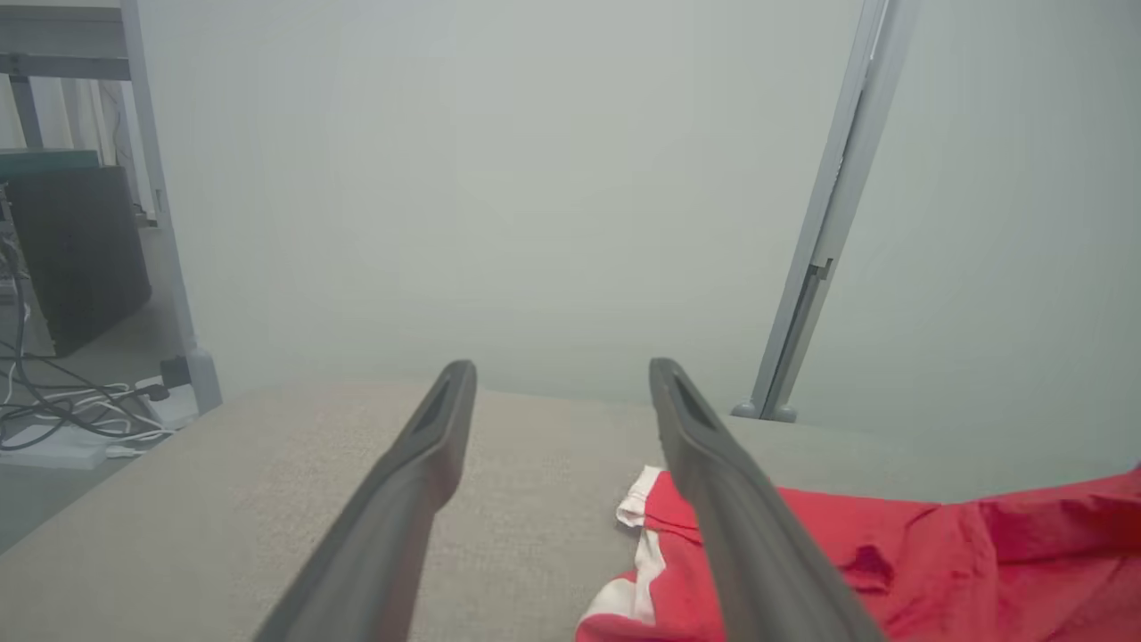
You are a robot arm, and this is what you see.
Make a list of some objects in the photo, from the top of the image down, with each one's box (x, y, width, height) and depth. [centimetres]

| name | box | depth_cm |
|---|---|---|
| white partition panel | [139, 0, 721, 411] | 64.3 |
| white partition panel | [792, 0, 349, 481] | 67.8 |
| white power strip | [136, 376, 63, 54] | 96.8 |

